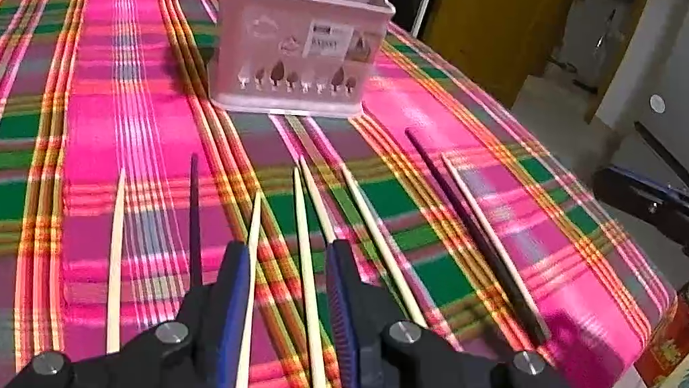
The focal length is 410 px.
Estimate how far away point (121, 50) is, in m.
0.410
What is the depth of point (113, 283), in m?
0.200
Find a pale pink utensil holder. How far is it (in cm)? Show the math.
Position in the image: (293, 52)
Edge pixels: (218, 18), (381, 43)
Size in the image = sqrt((381 - 218)^2 + (43 - 18)^2) = 165 px
True size ≈ 14.1 cm
Distance from the camera = focal length * true size / size in the image = 410 * 14.1 / 165 = 35.0 cm
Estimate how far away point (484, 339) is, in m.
0.215
